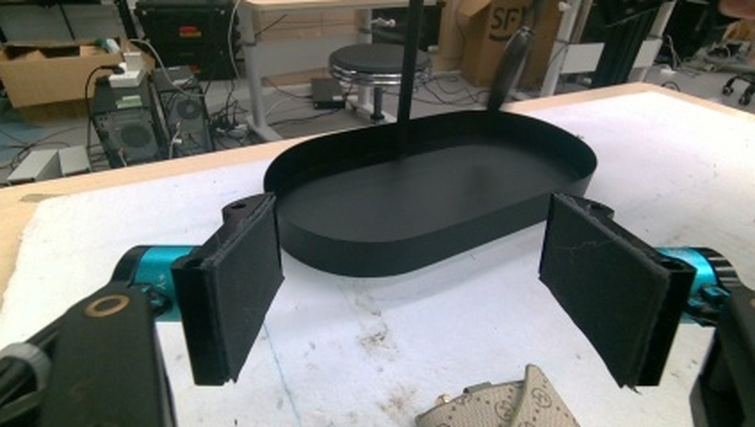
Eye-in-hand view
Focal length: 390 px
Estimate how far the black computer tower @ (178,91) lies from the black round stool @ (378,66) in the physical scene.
roughly 80 cm
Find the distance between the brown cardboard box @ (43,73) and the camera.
roughly 201 cm
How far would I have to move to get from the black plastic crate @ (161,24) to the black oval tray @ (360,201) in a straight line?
roughly 262 cm
